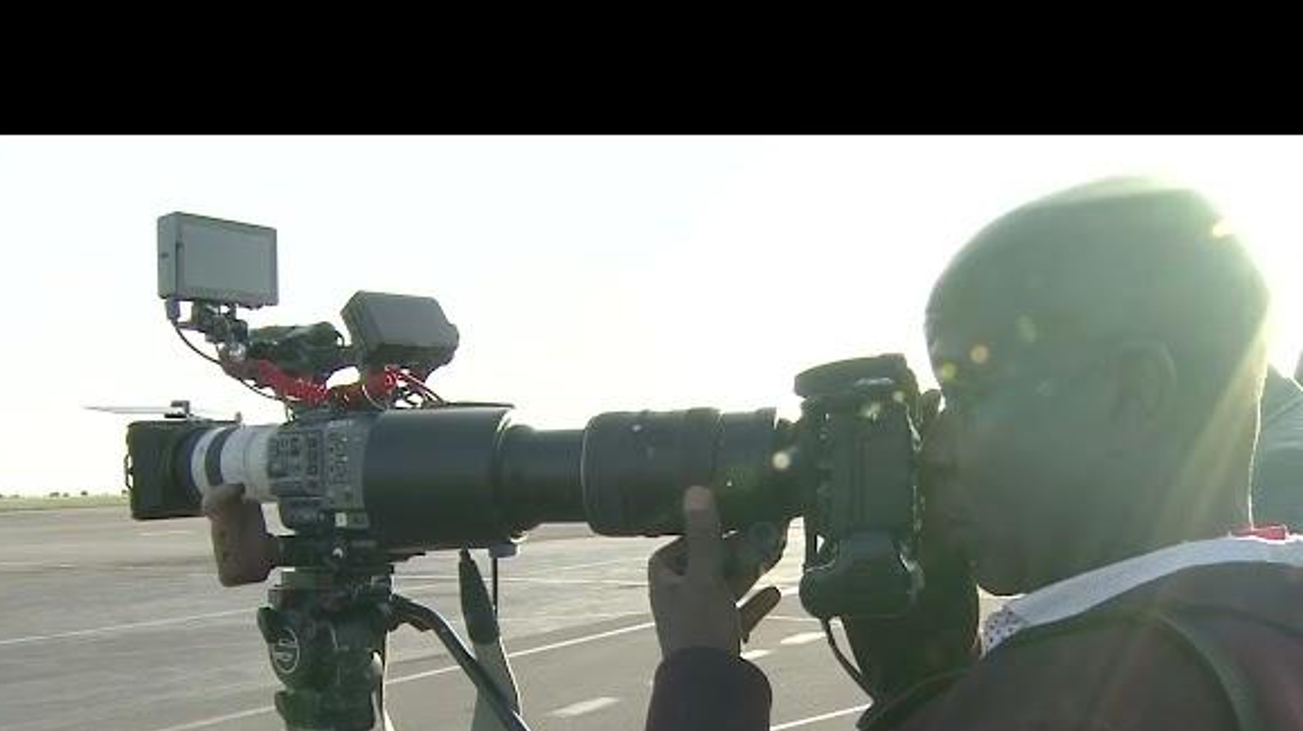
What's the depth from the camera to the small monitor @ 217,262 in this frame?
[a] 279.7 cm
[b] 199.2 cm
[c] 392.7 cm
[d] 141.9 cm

b

